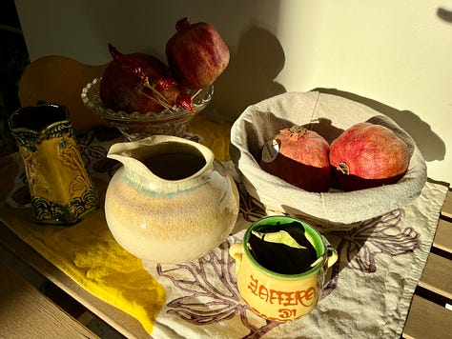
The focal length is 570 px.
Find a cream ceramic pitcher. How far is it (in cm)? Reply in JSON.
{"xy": [169, 199], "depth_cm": 62.9}
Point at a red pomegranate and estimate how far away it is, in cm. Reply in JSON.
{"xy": [368, 157], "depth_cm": 73.0}
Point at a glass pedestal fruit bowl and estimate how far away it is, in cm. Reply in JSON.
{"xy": [149, 119], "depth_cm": 81.6}
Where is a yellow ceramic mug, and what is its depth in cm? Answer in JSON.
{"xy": [278, 285], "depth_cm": 59.1}
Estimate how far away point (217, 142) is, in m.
0.94
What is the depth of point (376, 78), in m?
0.86
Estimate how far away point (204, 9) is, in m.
0.96
